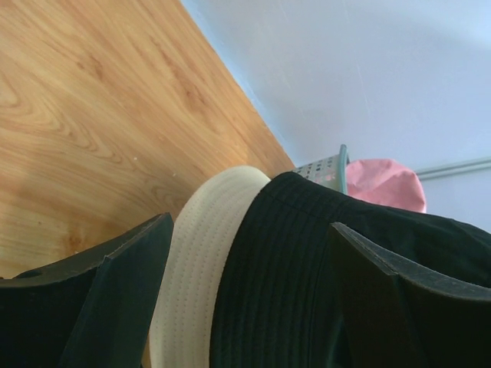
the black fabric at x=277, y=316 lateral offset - 1.7 cm right
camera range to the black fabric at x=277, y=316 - 16.6 cm
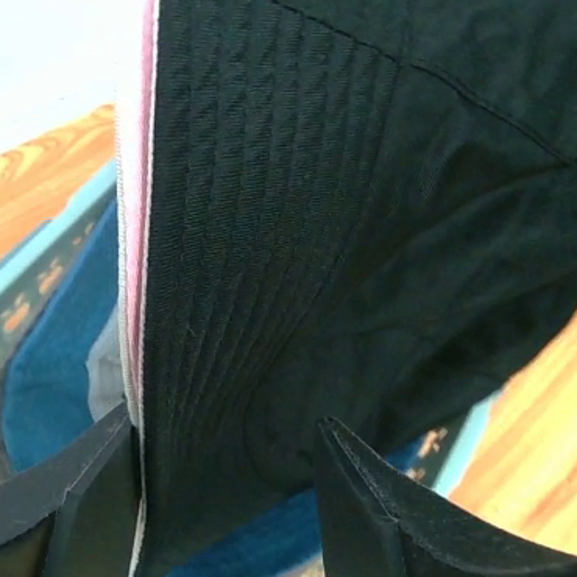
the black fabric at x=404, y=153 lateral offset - 4.7 cm right
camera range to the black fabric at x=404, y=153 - 16.8 cm
